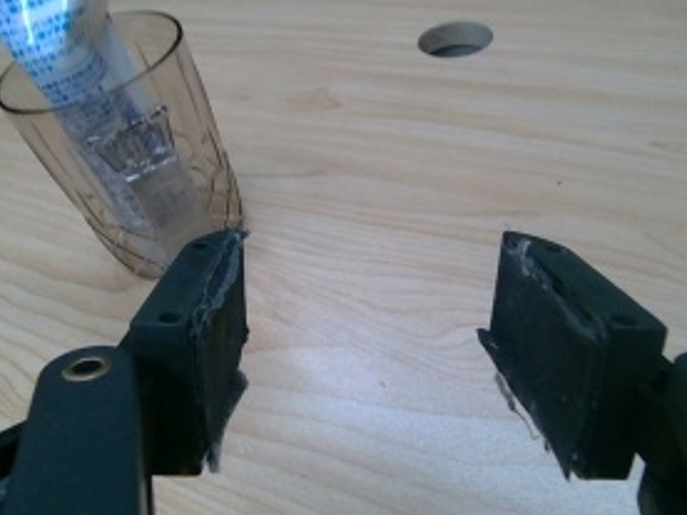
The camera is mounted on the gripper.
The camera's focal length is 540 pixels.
Of the mug at pixel <125, 153> and the spot at <222, 105>, the one farther from the camera is the spot at <222, 105>.
Comparing the spot at <21, 46> and the spot at <237, 197>, the more distant object is the spot at <237, 197>.
The camera is separated from the tube at pixel <36, 13> by 172 mm.
Seen from the camera, the spot at <197, 277> lies at a depth of 86 mm.
The spot at <217, 148> is at a depth of 242 mm.
Looking at the spot at <3, 65> and the spot at <327, 297>, what sits nearer the lens is the spot at <327, 297>.
